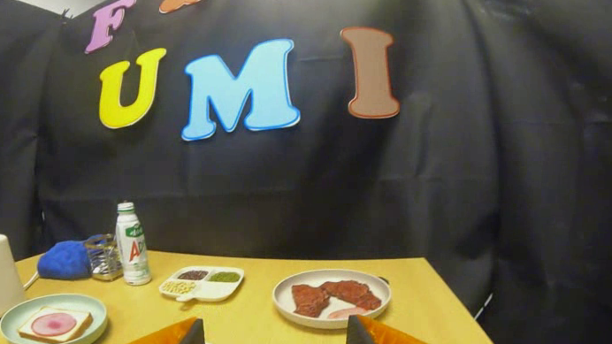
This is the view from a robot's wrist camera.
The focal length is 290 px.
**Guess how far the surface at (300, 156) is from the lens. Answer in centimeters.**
62.2 centimeters

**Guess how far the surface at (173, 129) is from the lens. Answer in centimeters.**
68.3 centimeters

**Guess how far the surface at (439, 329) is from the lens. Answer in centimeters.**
28.2 centimeters

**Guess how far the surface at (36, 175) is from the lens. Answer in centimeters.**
78.1 centimeters

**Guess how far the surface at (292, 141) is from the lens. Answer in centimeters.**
62.5 centimeters

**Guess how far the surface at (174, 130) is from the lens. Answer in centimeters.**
68.2 centimeters

